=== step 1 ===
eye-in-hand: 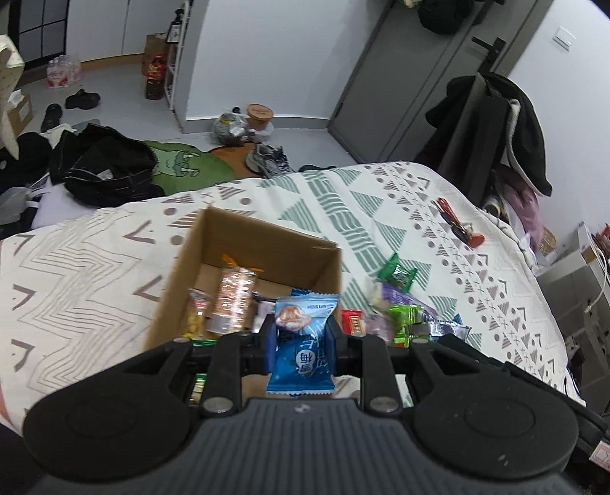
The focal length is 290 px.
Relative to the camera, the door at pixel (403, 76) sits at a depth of 1163 mm.
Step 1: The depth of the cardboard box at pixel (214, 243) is 309 mm.
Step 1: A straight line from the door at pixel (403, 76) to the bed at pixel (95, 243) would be 1462 mm long.
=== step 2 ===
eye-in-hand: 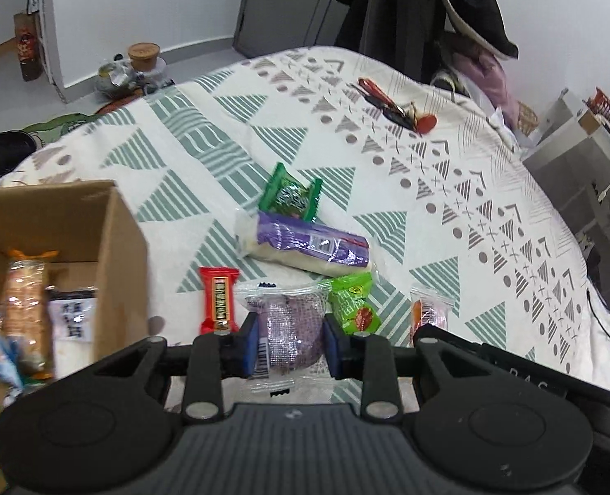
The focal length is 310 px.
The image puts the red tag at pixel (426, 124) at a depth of 448 mm.
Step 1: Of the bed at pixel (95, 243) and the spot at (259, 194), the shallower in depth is the bed at pixel (95, 243).
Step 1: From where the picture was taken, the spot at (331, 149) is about 1549 mm away.
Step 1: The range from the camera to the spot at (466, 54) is 859 mm.
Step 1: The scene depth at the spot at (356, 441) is 48 mm.
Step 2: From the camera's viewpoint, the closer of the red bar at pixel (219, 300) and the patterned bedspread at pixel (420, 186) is the red bar.
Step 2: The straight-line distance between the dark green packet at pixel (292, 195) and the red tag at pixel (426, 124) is 308 mm.
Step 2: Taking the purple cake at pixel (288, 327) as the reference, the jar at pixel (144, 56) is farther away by 756 mm.
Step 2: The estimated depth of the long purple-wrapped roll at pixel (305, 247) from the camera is 256 mm.
